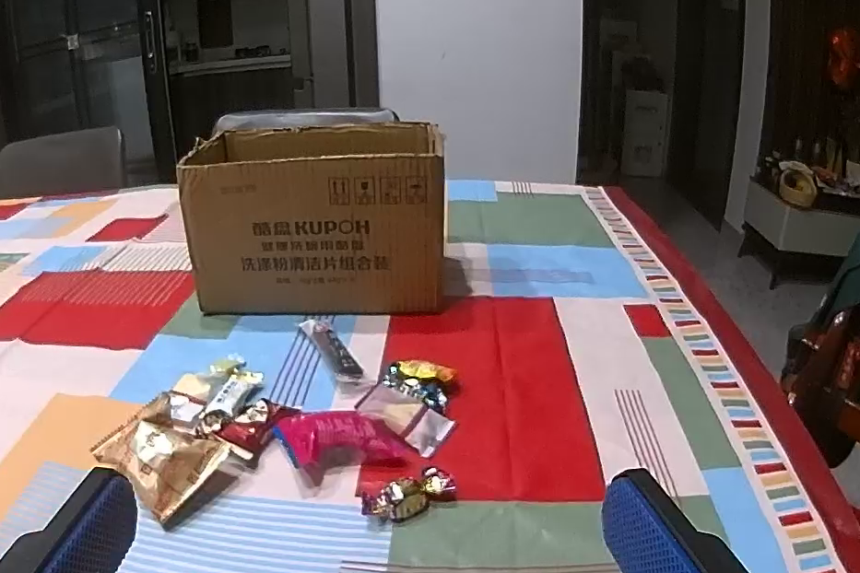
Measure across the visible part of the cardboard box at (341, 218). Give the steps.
Physical span ≈ 23.1 cm
Edges: (184, 224), (443, 215)
Span in pixels = √((443 − 184)² + (224 − 215)²) = 259 px
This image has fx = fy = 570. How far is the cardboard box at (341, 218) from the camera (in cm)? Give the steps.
Depth = focal length × physical span ÷ span in pixels = 570 × 23.1 ÷ 259 = 50.8 cm
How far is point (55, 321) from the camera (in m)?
0.55
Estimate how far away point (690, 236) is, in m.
2.57
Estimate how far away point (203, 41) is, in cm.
384.3
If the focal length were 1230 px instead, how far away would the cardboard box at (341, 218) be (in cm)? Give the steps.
Depth = focal length × physical span ÷ span in pixels = 1230 × 23.1 ÷ 259 = 109.7 cm
